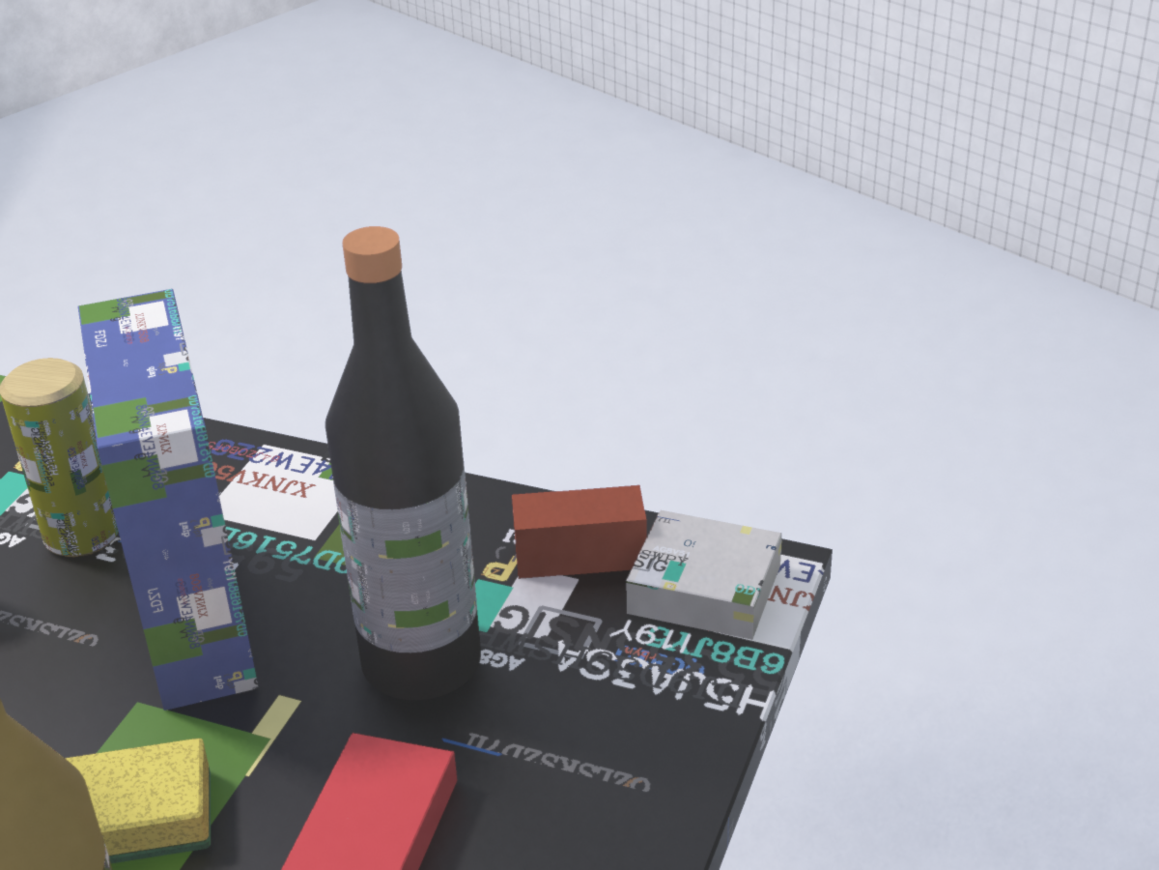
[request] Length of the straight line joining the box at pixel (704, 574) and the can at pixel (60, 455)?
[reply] My estimate is 17 inches.
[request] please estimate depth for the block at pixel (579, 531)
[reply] Roughly 43 inches.
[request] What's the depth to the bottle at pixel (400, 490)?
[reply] Depth: 37 inches.
